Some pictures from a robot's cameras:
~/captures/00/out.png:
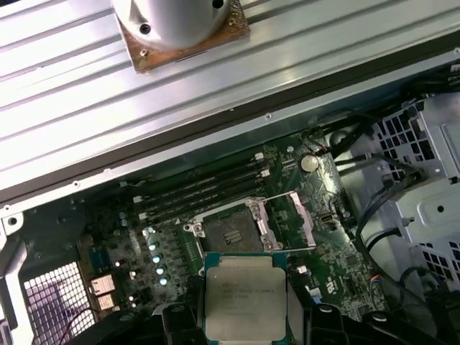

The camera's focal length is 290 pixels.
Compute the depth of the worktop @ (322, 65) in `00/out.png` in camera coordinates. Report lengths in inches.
14.5 in
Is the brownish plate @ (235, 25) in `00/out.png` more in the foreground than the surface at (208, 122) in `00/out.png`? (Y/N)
N
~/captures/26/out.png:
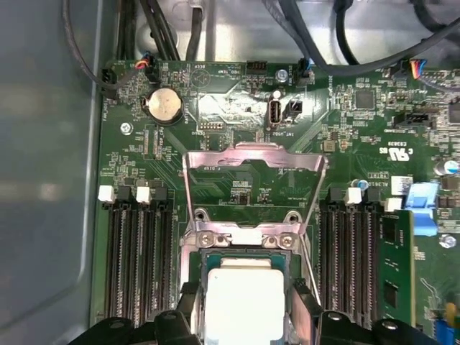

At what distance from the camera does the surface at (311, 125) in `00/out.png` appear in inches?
12.9 in
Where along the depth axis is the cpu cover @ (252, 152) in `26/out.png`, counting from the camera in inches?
6.8 in
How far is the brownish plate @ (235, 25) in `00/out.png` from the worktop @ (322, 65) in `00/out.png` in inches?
4.9 in
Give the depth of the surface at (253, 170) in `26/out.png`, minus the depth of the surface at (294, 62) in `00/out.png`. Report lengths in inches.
-7.8 in
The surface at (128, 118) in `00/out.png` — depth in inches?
14.5 in
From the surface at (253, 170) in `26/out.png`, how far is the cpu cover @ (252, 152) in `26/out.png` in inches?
0.4 in
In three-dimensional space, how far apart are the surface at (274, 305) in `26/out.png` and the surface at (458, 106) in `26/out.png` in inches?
6.5 in
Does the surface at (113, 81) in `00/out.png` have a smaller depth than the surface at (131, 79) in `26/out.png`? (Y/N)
N
